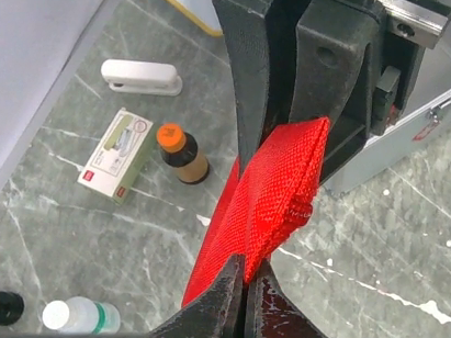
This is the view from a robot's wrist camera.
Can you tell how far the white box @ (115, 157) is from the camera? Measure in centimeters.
54.1 cm

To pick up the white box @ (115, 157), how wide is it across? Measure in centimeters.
6.1 cm

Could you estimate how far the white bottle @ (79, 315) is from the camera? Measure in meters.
0.442 m

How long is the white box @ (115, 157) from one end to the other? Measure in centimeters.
11.1 cm

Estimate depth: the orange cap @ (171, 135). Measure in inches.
18.6 in

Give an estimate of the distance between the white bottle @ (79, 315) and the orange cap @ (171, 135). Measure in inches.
8.4 in

